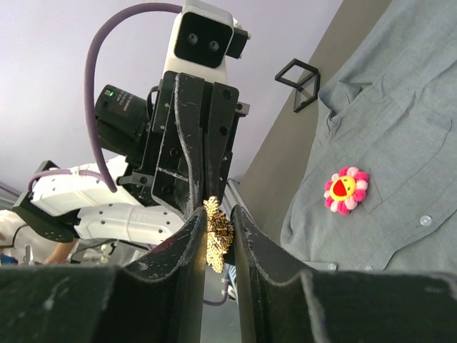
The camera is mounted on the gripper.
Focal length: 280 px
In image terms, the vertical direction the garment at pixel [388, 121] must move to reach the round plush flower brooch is down.
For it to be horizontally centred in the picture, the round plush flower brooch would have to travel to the left.
